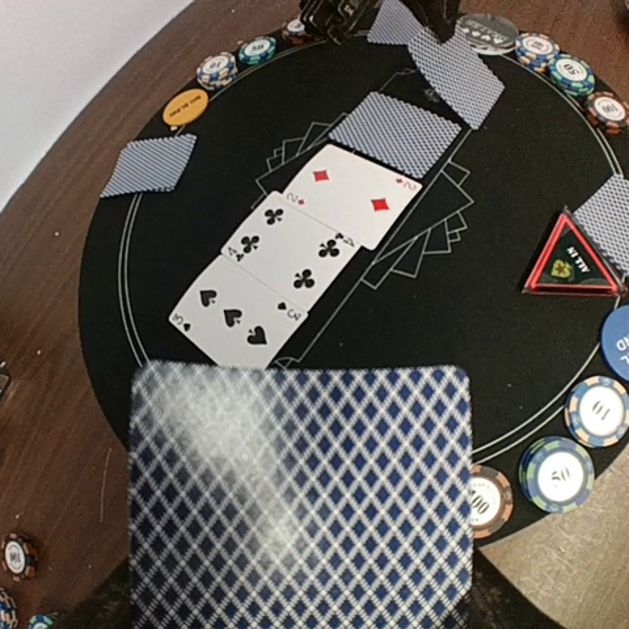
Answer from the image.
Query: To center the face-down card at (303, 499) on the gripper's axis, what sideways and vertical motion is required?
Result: 0.1 centimetres to the left, 3.2 centimetres up
